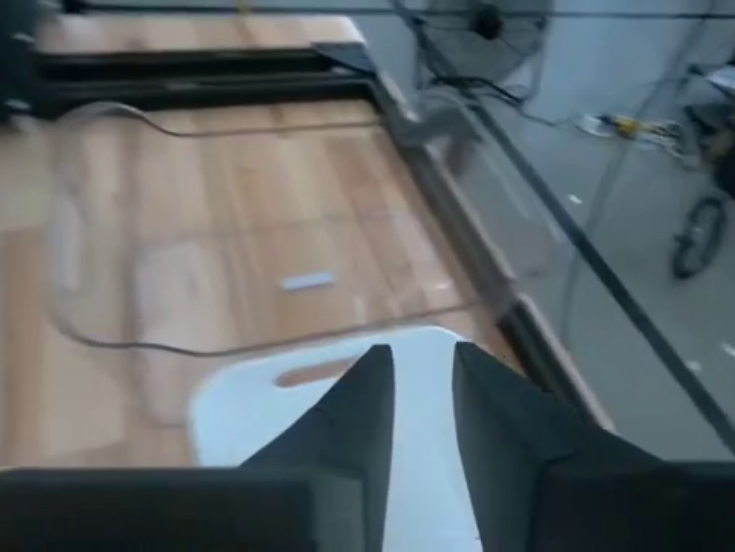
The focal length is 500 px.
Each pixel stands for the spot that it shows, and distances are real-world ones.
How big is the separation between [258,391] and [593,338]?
1430mm

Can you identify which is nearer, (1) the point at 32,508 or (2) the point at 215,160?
(1) the point at 32,508

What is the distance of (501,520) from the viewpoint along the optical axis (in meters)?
0.08

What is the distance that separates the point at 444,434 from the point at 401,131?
0.28 meters

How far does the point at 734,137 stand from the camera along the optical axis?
2010 millimetres

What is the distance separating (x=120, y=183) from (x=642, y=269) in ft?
5.63

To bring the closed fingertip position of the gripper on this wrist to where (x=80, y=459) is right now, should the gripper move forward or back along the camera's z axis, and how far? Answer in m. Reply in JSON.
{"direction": "forward", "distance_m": 0.159}

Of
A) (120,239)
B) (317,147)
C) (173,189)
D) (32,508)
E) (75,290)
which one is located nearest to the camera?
(32,508)

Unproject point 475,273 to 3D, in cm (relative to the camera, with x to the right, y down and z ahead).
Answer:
(8.4, -0.2, 38.4)

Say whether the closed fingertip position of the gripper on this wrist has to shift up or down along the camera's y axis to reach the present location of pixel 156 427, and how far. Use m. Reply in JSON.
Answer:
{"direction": "down", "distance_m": 0.067}

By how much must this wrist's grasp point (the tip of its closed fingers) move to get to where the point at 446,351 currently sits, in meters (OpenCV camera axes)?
(0.029, 0.021, 0.153)

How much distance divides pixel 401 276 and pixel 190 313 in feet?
0.51

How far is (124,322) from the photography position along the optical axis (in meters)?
0.32

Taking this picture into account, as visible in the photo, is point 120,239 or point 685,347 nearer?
point 120,239

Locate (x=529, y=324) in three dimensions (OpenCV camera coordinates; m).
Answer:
(0.115, 0.034, 0.349)

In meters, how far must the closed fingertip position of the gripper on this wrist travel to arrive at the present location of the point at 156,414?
0.23

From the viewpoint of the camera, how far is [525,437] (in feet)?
0.22

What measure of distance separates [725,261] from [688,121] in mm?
900

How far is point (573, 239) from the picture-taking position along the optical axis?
1.73m

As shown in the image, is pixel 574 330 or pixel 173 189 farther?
pixel 574 330

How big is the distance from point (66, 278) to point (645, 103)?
2743 millimetres

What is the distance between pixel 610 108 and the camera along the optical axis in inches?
92.24

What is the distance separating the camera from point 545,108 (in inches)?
88.59

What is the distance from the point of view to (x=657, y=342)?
148.4 cm

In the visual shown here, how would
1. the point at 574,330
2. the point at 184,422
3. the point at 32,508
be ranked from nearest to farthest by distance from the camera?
the point at 32,508
the point at 184,422
the point at 574,330

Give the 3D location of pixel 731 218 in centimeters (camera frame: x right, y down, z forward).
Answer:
(144.7, -22.9, 192.8)

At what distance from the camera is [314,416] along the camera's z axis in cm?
7.2
